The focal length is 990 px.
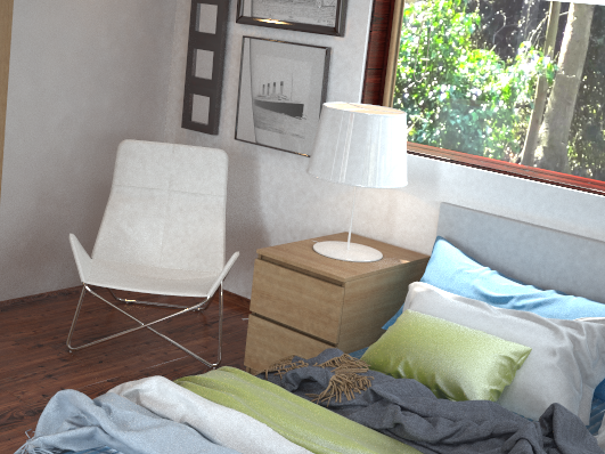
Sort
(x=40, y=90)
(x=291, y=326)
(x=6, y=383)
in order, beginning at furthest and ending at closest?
(x=40, y=90) → (x=291, y=326) → (x=6, y=383)

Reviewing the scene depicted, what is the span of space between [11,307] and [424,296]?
1922 millimetres

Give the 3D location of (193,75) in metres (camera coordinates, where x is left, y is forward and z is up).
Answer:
(0.54, 4.89, 0.75)

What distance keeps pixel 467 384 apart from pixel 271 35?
2.07 meters

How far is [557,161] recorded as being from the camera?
398 centimetres

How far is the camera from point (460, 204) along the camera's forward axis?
13.4 feet

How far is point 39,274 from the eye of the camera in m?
4.66

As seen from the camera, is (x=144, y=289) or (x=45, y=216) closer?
(x=144, y=289)

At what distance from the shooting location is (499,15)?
404 cm

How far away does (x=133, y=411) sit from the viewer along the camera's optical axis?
2.67 m

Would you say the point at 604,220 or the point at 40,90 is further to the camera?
the point at 40,90

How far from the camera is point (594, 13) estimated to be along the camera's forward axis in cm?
381

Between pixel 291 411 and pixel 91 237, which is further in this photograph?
pixel 91 237

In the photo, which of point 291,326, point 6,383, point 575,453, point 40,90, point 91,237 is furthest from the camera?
point 91,237

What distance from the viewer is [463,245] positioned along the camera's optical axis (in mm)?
4072

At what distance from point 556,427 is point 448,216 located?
1534mm

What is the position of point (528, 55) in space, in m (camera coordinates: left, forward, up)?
(-0.89, 3.99, 0.68)

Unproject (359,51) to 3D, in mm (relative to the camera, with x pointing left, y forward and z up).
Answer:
(-246, 4305, 760)

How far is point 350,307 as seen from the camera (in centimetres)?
379

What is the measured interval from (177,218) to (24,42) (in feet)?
3.41

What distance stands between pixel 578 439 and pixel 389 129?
148 centimetres

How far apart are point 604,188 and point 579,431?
1.34 metres

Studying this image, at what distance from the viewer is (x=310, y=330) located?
12.6 ft
